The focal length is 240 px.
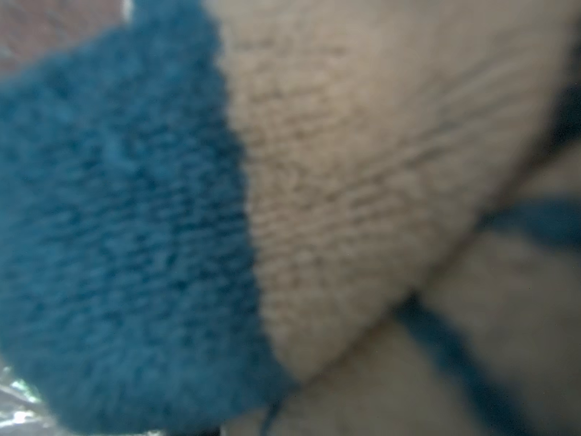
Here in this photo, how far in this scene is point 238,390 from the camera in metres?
0.075

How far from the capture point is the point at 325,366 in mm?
70

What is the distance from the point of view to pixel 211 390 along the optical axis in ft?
0.241

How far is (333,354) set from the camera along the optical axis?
6.8 centimetres

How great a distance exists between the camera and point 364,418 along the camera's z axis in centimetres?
5.3
